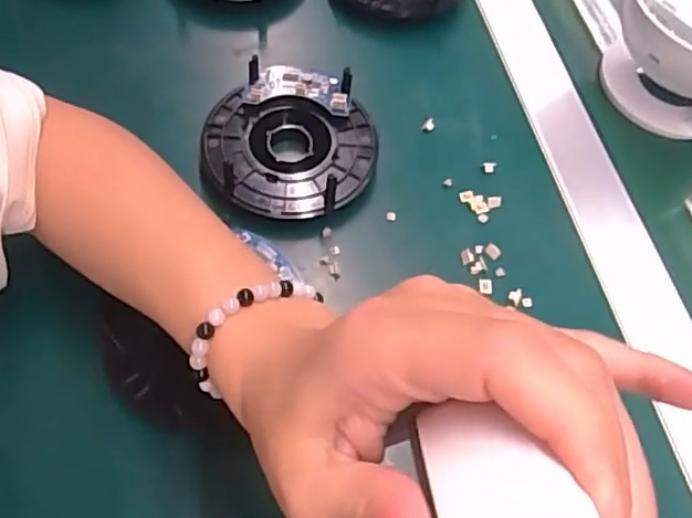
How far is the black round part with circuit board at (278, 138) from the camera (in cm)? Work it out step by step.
Edge pixels: (199, 143), (378, 143)
True size ~ 10.5 cm
Size in pixels = 378 - 199 = 179 px
Focal length ~ 670 px
Depth = focal length * true size / size in pixels = 670 * 10.5 / 179 = 39.3 cm
